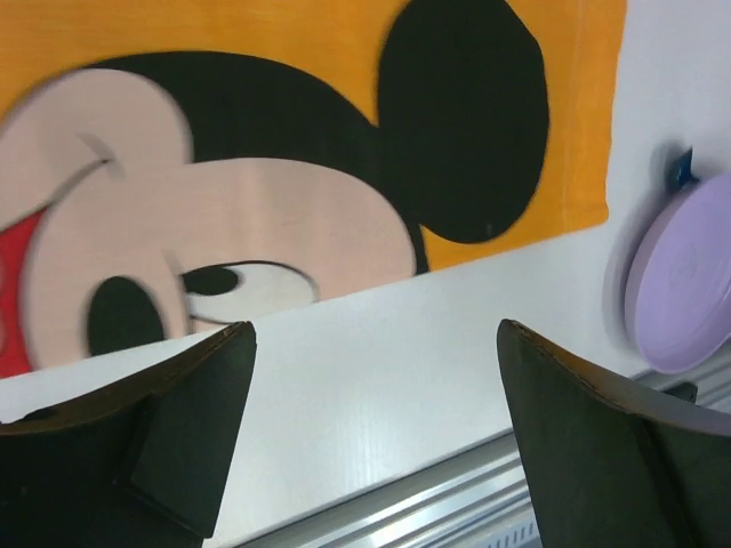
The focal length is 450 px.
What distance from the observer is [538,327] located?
37.7 centimetres

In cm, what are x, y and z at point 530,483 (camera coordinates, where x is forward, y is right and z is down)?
(11.8, 4.3, 5.6)

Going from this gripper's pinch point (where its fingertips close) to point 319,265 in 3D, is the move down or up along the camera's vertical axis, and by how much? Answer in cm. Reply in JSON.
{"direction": "up", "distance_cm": 2.5}

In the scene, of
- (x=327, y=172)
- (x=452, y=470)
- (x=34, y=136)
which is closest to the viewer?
(x=34, y=136)

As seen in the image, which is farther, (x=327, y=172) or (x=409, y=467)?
(x=409, y=467)

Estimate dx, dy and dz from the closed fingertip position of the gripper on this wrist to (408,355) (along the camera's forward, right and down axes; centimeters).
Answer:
(17.8, 2.6, 4.0)

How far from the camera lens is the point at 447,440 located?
0.373 m

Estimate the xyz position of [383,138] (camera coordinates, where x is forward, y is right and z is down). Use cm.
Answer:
(26.4, 0.7, -8.1)

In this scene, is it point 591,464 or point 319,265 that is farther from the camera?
point 319,265

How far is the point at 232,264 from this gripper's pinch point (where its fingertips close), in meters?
0.131

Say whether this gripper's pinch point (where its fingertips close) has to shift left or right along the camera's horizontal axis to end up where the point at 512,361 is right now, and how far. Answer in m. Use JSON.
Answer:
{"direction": "right", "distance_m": 0.041}

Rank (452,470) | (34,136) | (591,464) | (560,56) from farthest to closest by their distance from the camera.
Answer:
(452,470)
(560,56)
(34,136)
(591,464)

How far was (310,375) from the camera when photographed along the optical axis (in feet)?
0.974

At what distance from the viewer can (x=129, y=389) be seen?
0.291ft

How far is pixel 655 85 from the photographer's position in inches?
13.61

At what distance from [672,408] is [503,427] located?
34.8cm

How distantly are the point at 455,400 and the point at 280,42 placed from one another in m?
0.283

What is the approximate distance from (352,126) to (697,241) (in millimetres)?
378

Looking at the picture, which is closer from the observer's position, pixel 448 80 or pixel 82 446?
pixel 82 446

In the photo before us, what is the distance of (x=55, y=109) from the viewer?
0.197 m

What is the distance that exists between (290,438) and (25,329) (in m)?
0.169

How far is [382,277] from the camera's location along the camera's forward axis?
0.966 ft

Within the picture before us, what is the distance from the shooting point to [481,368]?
14.29 inches

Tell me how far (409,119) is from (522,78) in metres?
0.088

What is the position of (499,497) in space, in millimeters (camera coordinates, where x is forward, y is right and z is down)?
(428, 124, 215)

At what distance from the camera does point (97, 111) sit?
0.203m

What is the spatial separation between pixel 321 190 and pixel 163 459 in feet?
0.629
